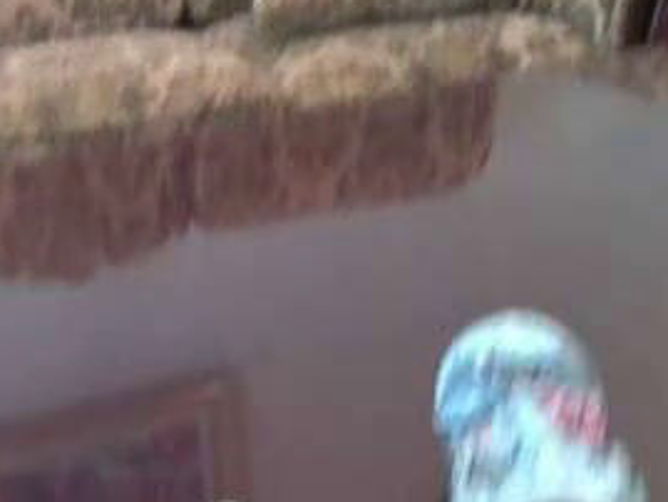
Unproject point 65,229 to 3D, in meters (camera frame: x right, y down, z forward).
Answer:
(-0.198, -0.013, 0.578)

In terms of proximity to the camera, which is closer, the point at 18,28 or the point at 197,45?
the point at 197,45

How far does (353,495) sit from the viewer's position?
321 millimetres

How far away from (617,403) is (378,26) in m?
1.066

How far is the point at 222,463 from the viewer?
1.109 feet

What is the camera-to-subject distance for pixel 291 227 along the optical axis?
562 mm

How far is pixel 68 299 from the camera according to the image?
47.8 cm

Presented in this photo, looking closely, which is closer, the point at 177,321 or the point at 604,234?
the point at 177,321

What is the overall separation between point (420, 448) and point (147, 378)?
141 millimetres

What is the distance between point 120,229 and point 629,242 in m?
0.329

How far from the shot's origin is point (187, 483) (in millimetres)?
324

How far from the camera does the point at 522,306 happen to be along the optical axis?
1.491 ft

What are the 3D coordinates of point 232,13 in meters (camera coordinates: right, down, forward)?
(-0.216, -0.363, 1.698)

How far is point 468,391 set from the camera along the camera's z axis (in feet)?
1.027

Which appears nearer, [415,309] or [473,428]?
[473,428]

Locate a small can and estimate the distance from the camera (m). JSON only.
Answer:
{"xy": [535, 453], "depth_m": 0.275}

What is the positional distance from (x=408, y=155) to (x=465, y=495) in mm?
422

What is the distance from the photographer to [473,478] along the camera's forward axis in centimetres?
28.2
